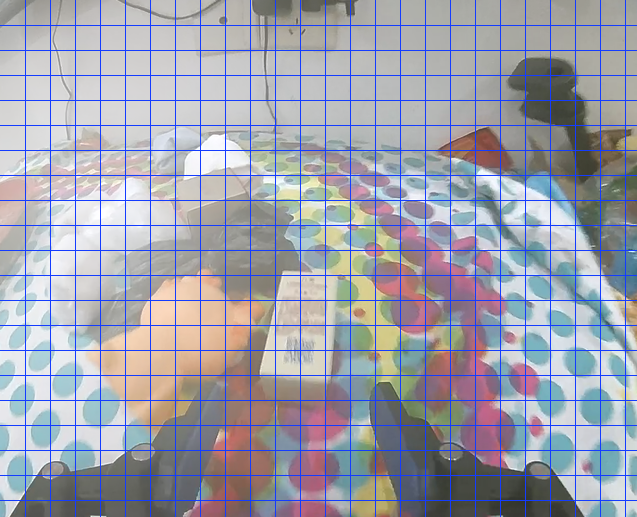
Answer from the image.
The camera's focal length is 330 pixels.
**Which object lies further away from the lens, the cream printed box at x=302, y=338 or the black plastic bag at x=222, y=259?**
the black plastic bag

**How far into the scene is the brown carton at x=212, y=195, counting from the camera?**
0.198 metres

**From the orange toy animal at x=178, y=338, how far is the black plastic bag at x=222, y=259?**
0.065 metres

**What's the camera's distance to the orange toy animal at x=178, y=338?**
0.124 metres

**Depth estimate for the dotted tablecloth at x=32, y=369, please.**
0.141 metres

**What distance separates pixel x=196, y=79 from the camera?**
0.357 metres

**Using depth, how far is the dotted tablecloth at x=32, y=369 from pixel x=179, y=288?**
0.132 metres

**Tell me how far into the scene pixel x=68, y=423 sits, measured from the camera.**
0.120 metres

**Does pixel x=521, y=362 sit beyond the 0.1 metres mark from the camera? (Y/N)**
Y

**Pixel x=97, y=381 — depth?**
0.142 metres

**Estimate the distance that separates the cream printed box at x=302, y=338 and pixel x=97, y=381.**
0.121 metres

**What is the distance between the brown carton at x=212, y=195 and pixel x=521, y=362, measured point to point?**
0.217 metres

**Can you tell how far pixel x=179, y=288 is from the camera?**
0.139 metres

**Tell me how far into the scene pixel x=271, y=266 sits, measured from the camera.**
0.180 metres

